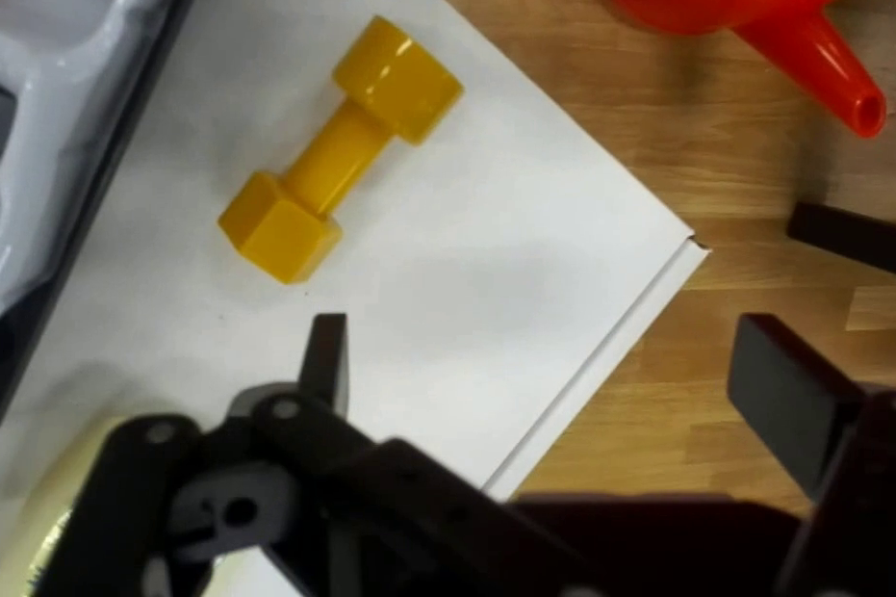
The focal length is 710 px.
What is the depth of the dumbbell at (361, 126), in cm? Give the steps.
Real size ≈ 6.6 cm
Edge pixels: (253, 263), (423, 48)
Apparent size = √((423 - 253)² + (263 - 48)²) = 274 px
Depth = focal length · real size / apparent size = 710 · 6.6 / 274 = 17.1 cm
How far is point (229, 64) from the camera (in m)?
0.183
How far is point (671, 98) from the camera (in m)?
0.337
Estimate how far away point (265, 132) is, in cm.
19.0
